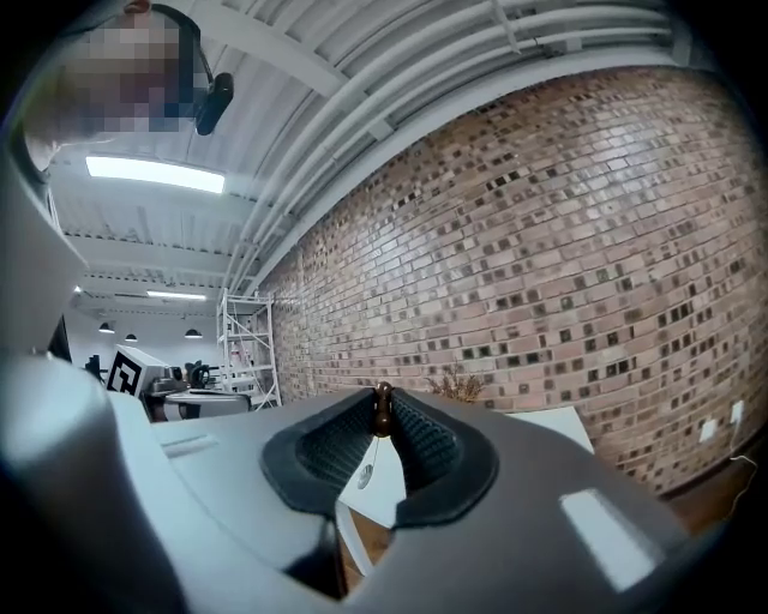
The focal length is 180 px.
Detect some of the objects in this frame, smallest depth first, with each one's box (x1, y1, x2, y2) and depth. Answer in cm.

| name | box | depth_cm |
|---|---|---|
| dried brown plant | [427, 363, 484, 403] | 69.1 |
| white metal scaffold | [216, 289, 282, 411] | 241.4 |

